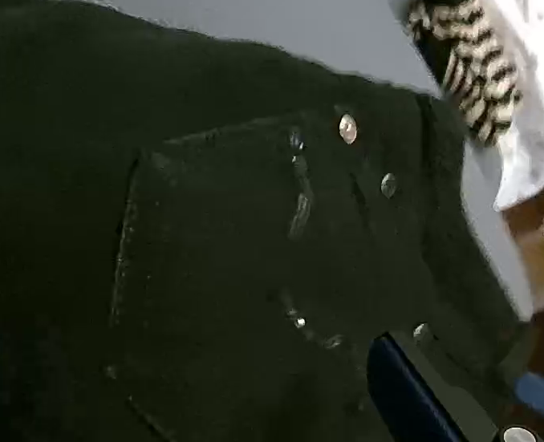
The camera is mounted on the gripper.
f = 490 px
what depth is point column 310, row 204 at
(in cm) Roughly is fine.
16
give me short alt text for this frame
Close-up of a dark garment with metal studs lying on a grey surface, with a black-and-cream striped item at the upper right.
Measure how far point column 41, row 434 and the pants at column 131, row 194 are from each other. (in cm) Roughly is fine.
6
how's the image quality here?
dim and slightly blurry
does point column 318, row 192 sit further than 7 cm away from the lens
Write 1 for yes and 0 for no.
1
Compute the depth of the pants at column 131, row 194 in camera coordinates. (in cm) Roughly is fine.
11
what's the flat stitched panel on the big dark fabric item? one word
pocket
